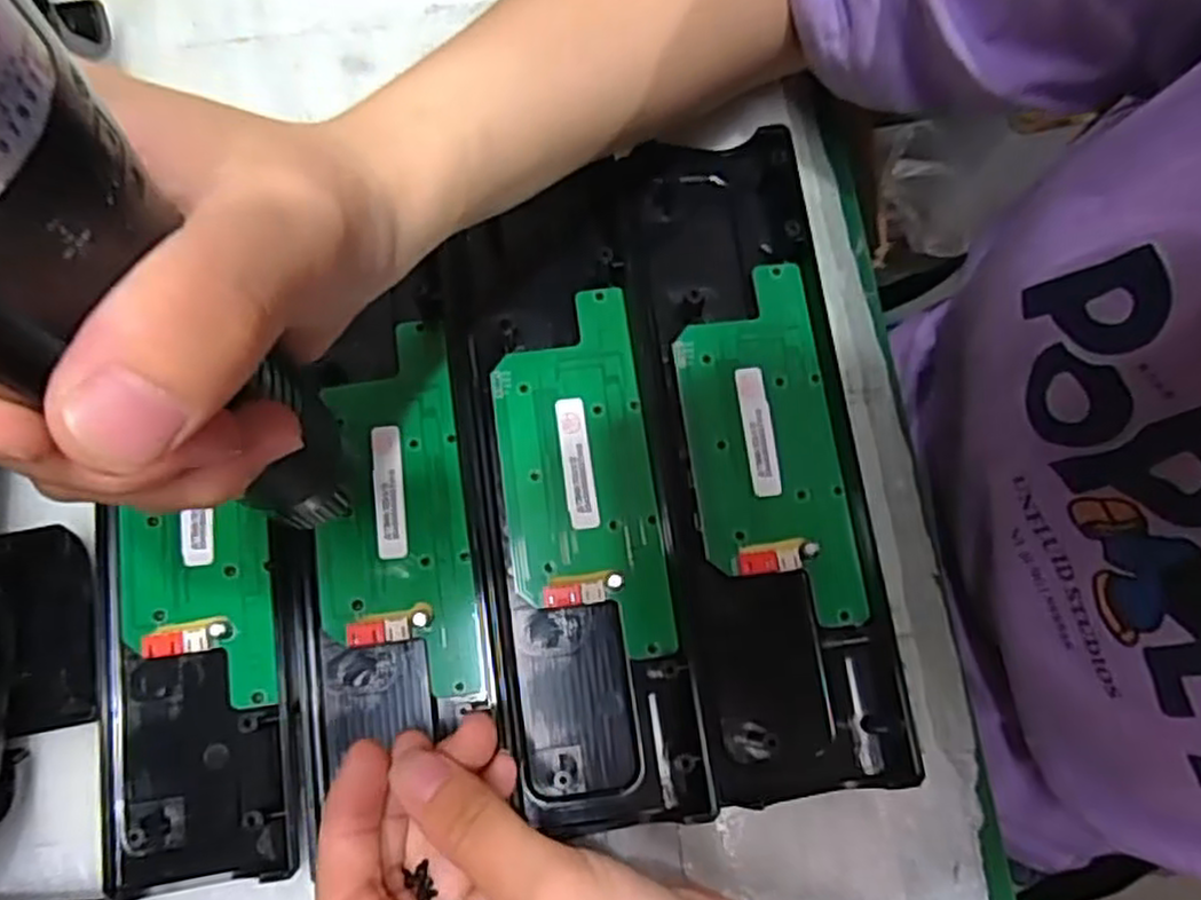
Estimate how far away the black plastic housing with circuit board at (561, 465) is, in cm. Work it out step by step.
Edge pixels: (522, 209), (617, 829)
Physical size ~ 22.9 cm
Size in pixels = sqrt((617 - 522)**2 + (829 - 209)**2) = 627 px
Focal length ~ 820 px
Distance from the camera = focal length * physical size / size in pixels = 820 * 22.9 / 627 = 29.9 cm
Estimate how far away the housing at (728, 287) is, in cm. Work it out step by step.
Edge pixels: (693, 148), (810, 798)
Physical size ~ 24.2 cm
Size in pixels = sqrt((810 - 693)**2 + (798 - 148)**2) = 660 px
Distance from the camera = focal length * physical size / size in pixels = 820 * 24.2 / 660 = 30.1 cm
